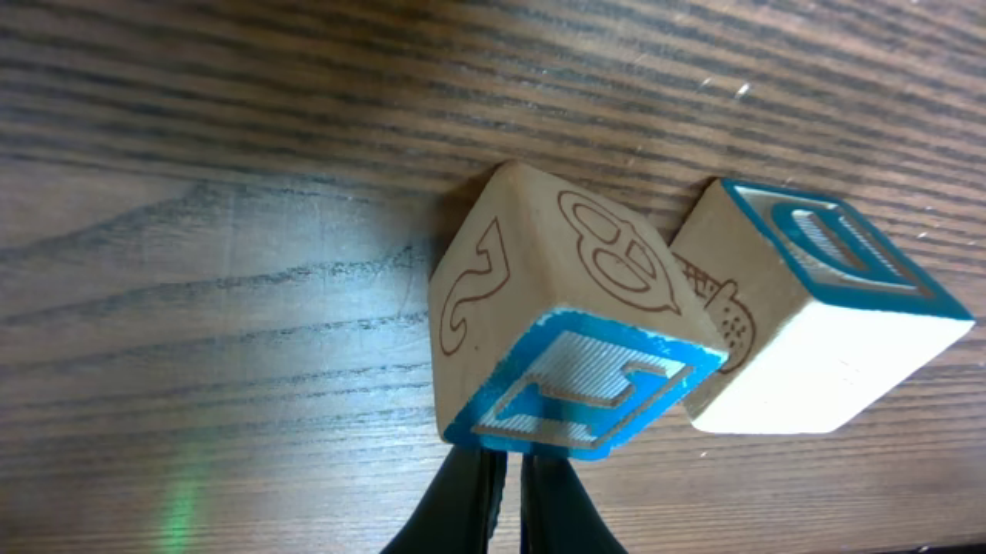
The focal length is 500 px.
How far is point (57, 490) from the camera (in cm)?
12.1
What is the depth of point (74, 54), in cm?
5.7
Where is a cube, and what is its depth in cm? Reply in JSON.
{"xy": [834, 316], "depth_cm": 6.4}
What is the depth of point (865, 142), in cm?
8.1
